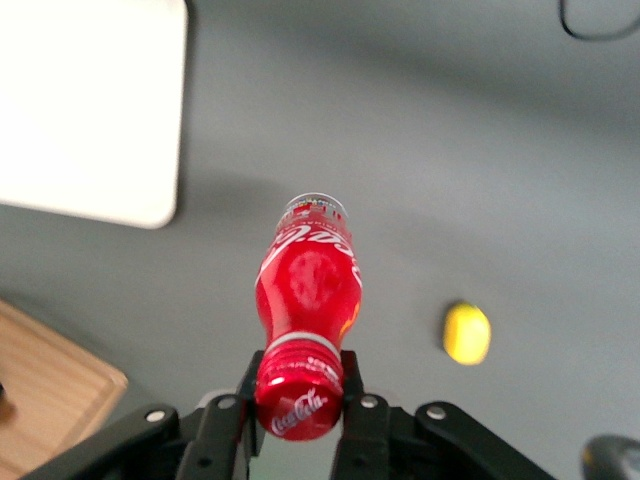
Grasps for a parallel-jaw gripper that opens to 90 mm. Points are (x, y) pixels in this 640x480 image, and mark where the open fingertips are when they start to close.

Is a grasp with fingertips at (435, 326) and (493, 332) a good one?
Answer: Yes

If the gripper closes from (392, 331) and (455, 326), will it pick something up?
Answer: No

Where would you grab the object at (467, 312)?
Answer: [[432, 326], [495, 333]]

